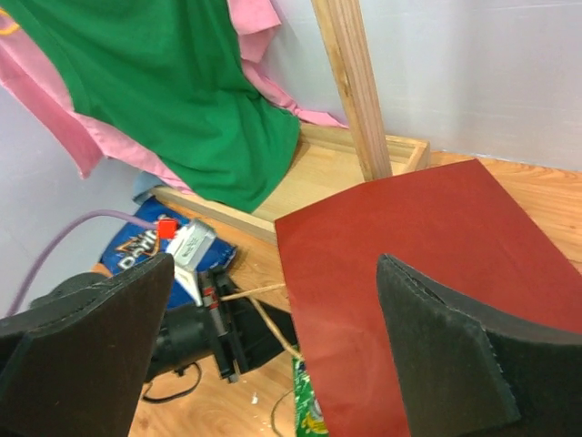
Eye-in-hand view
Is the green packet at (310,423) leftward or rightward of the gripper? Answer: right
How far does the arm still need to advance before the fingertips are even with the wooden post at (340,20) in cm? Answer: roughly 25.1 cm
How much do the fingers need to go left or right to get in line with the wooden post at (340,20) in cm? Answer: 5.2 cm right
How far off is the green packet at (310,423) from whoever took this picture in cm? Answer: roughly 33.6 cm
